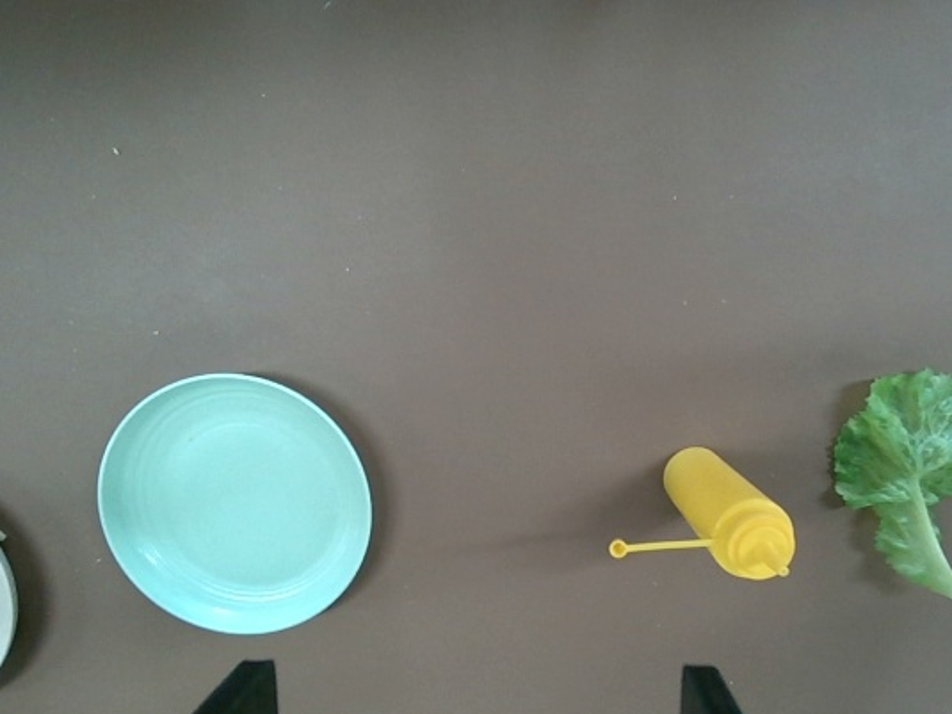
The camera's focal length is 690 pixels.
Input: Measure the width of the mint-green plate from the image.
a) 0.20 metres b) 0.29 metres c) 0.42 metres d) 0.61 metres
Output: a) 0.20 metres
Input: Of the two, the yellow squeeze bottle and the lettuce, which one is farther back?
a) the yellow squeeze bottle b) the lettuce
Output: b) the lettuce
